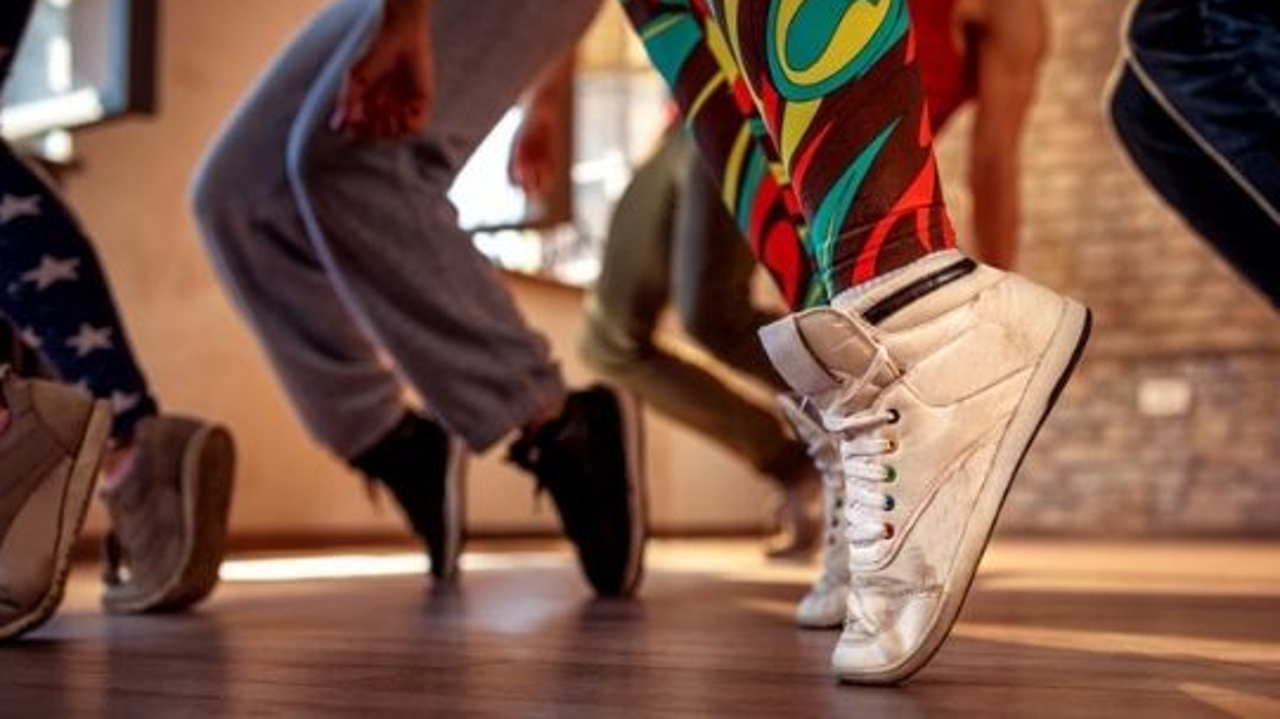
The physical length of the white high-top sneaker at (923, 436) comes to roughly 25 cm.
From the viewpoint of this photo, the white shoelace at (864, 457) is 165 cm away.
